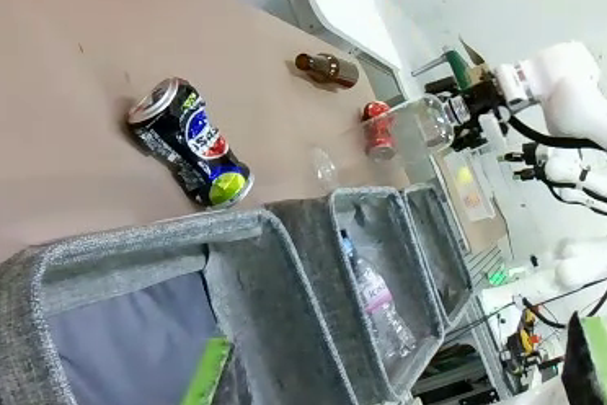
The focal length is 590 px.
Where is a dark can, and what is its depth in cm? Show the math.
Location: (170, 124)
Endpoints: (147, 96), (243, 196)
Size in the image = √((243 - 147)² + (196 - 96)²) = 139 px
Physical size ≈ 12.9 cm
Distance = focal length × physical size / size in the image = 590 × 12.9 / 139 = 54.8 cm
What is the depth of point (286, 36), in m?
0.96
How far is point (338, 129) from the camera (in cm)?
100.3
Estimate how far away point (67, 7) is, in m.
0.50
